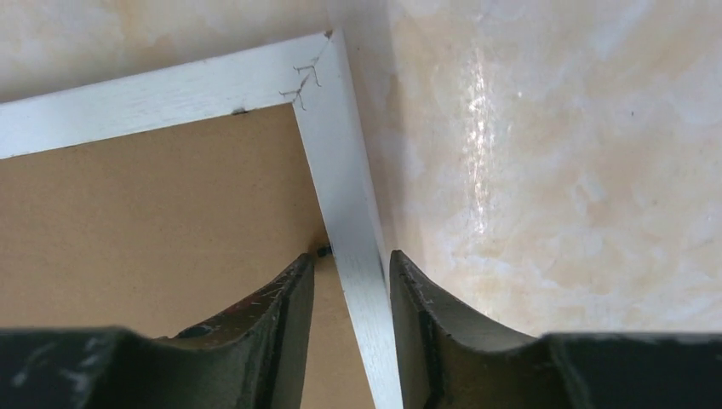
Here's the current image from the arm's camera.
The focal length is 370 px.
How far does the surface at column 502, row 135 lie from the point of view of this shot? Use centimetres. 14
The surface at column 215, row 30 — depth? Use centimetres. 13
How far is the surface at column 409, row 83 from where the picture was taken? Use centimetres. 13
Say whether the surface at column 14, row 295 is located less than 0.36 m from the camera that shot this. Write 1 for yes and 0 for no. 1
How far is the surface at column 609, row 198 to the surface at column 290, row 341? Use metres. 0.14
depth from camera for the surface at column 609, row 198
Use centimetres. 15
